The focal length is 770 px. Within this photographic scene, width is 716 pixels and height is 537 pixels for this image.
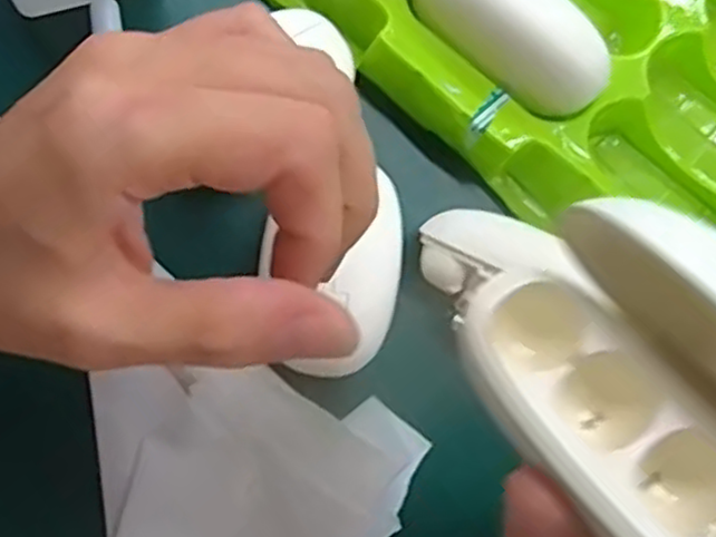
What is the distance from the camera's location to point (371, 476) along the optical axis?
0.793 feet

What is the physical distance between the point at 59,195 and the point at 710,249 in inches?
4.33

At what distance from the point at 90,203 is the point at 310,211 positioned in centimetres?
4.0

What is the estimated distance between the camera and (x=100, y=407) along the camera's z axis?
0.801ft

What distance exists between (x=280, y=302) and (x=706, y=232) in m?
0.070

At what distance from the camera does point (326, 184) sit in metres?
0.142

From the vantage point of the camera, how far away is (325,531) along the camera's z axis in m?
0.240

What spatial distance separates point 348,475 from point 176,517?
5.4 centimetres

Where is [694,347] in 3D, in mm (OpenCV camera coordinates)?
(54, 12, 141)

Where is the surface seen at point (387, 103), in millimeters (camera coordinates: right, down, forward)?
(9, -59, 273)

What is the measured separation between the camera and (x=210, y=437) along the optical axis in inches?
9.64

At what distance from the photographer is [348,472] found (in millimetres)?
243

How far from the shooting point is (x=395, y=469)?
242mm

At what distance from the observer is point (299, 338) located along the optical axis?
5.55 inches

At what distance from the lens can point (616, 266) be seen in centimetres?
14.3

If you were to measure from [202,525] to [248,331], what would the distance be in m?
0.124

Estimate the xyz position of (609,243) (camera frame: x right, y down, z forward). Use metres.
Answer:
(0.042, -0.005, 0.141)
